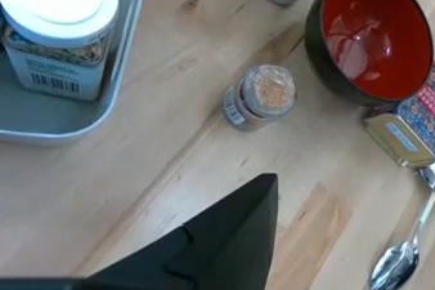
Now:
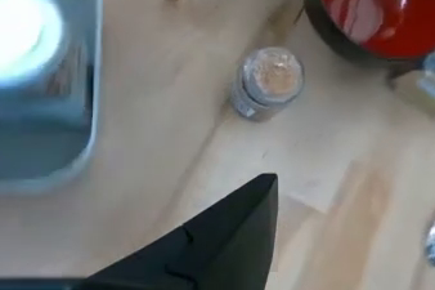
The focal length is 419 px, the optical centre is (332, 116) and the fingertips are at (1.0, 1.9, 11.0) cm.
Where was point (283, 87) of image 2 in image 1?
[277, 103]
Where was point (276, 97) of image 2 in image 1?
[269, 109]
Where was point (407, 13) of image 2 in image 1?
[389, 63]
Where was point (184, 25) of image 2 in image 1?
[195, 31]
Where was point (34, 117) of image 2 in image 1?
[52, 81]
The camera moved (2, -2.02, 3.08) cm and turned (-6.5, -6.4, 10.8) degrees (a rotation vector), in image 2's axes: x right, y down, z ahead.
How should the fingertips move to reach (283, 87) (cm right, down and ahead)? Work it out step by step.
Match in image 1: (277, 103)
Lens distortion: small
Corrected for the turn = (277, 103) rotated by (6.5, 6.4, -10.8) degrees = (318, 62)
Shift in x = 318 - 283 = 35 px
Pixels from centre = 318 - 332 = -14 px
Depth = (focal length · move right - pixels from centre · move ahead) / shift = (419 · 2 - (-14) · 3.08) / 35 = (838 - (-43.12)) / 35 = 881.12 / 35 = 25.2 cm
Right of the camera = (x - centre x) · depth / focal length = (283 - 332) · 25.2 / 419 = -2.9 cm
Down from the camera = (y - centre y) · depth / focal length = (87 - 116) · 25.2 / 419 = -1.7 cm
Offset = (right, down, depth) - fingertips = (-2.9, -1.7, 25.2) - (1.0, 1.9, 11.0) = (-3.9, -3.6, 14.2) cm
Would closing now pinch that exact spot? no
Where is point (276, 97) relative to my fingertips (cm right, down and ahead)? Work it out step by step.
Match in image 1: (269, 109)
Lens distortion: small
Corrected for the turn = (269, 109) rotated by (6.5, 6.4, -10.8) degrees = (311, 69)
Shift in x = 311 - 276 = 35 px
Pixels from centre = 311 - 332 = -21 px
Depth = (focal length · move right - pixels from centre · move ahead) / shift = (419 · 2 - (-21) · 3.08) / 35 = (838 - (-64.68)) / 35 = 902.68 / 35 = 25.8 cm
Right of the camera = (x - centre x) · depth / focal length = (276 - 332) · 25.8 / 419 = -3.4 cm
Down from the camera = (y - centre y) · depth / focal length = (97 - 116) · 25.8 / 419 = -1.2 cm
Offset = (right, down, depth) - fingertips = (-3.4, -1.2, 25.8) - (1.0, 1.9, 11.0) = (-4.4, -3.1, 14.8) cm
Would closing now pinch that exact spot? no
